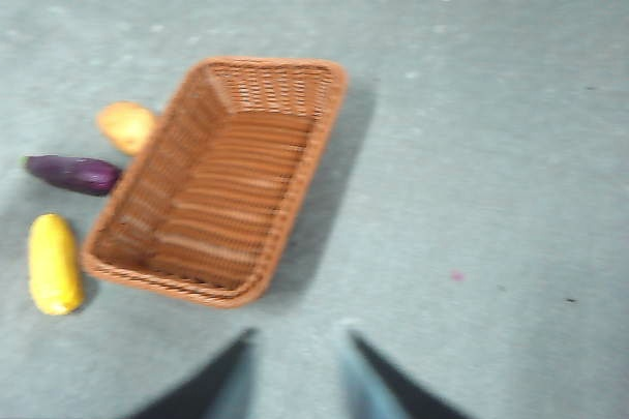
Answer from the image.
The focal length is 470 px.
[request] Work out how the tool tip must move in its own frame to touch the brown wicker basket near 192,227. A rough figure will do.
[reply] You'd move 0.12 m to the left, 0.09 m down and 0.35 m forward.
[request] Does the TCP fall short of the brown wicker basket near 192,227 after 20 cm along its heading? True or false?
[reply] True.
